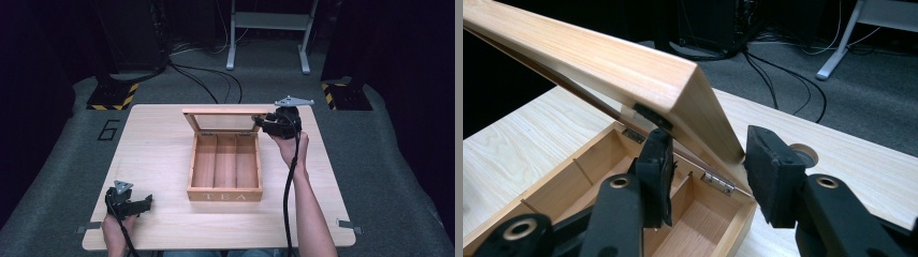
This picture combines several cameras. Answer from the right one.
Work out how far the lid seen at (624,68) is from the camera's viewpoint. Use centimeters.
Depth: 5.8 centimeters.
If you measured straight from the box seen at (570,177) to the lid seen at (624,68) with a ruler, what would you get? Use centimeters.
It's about 29.7 centimeters.
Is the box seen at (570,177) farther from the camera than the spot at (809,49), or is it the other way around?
My answer is the spot at (809,49).
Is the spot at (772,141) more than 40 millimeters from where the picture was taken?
yes
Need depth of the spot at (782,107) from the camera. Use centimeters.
Approximately 138.0 centimeters.
